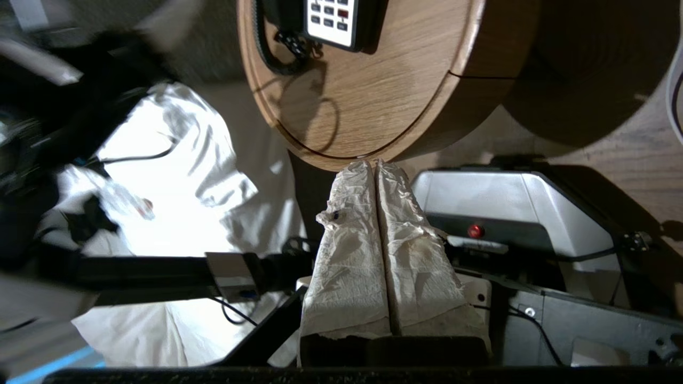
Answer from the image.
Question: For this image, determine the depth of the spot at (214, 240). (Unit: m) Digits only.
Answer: 0.884

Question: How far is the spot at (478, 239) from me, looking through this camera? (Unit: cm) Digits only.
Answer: 72.1

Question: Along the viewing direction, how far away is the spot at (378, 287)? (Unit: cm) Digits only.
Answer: 7.8

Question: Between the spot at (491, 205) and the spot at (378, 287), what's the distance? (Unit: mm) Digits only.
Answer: 677

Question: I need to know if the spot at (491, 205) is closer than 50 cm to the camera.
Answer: no

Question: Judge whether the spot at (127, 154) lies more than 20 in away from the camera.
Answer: yes

